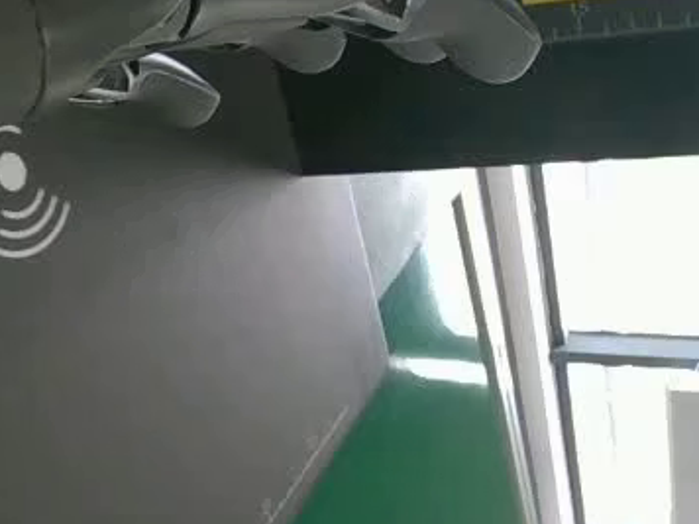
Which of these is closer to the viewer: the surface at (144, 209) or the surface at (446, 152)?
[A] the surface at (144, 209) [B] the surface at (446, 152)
A
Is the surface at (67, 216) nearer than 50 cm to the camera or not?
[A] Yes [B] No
A
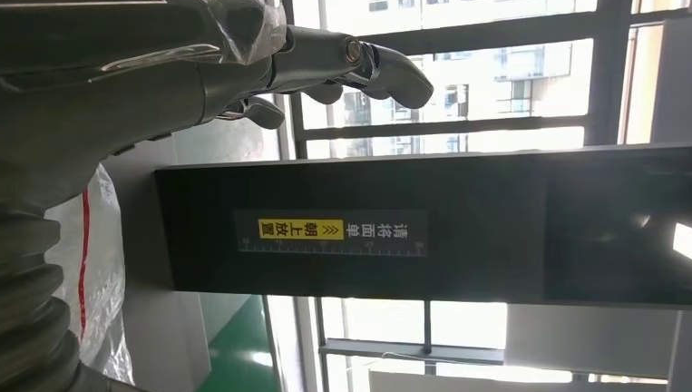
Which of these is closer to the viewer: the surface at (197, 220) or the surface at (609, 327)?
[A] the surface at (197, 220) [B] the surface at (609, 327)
A
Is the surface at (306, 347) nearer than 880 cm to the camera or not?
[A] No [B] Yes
B
